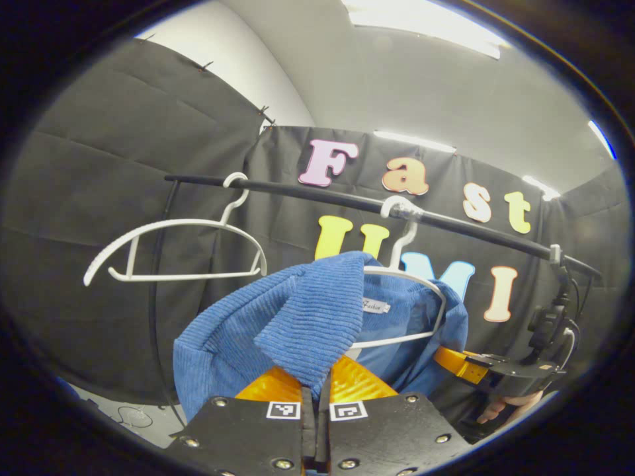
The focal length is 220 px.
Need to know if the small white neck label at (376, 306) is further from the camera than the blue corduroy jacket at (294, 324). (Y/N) Y
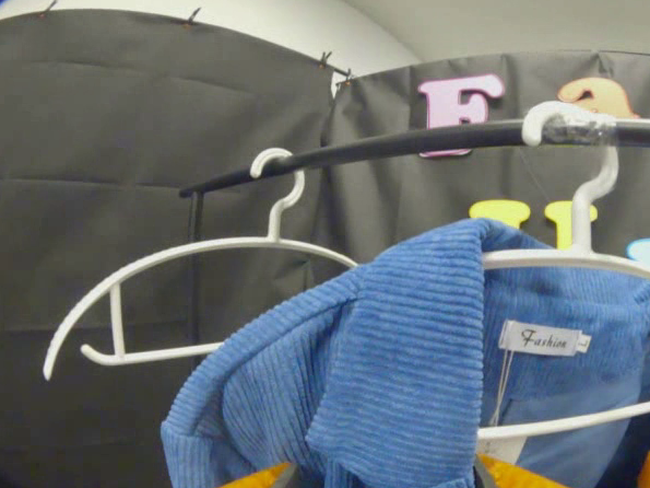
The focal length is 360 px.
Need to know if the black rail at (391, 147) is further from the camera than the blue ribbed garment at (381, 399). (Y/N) Y
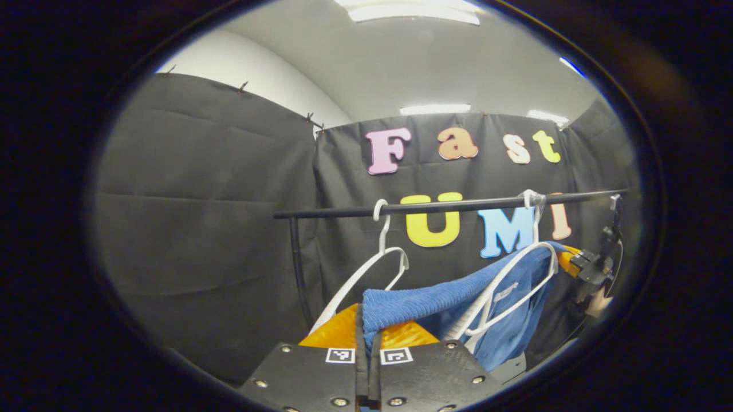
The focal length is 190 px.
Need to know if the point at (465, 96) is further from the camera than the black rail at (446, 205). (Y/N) Y
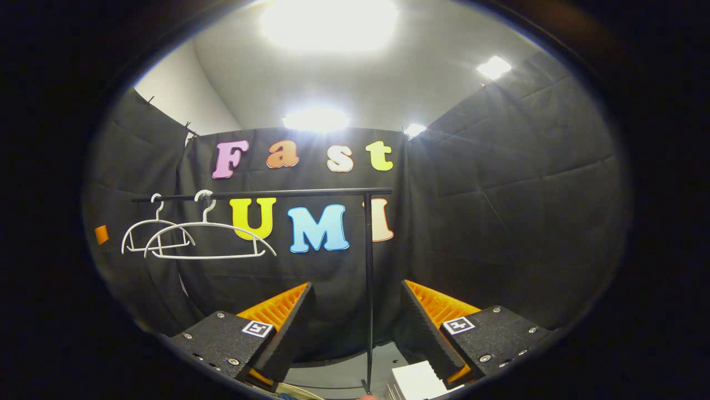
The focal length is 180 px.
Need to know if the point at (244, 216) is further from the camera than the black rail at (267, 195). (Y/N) Y
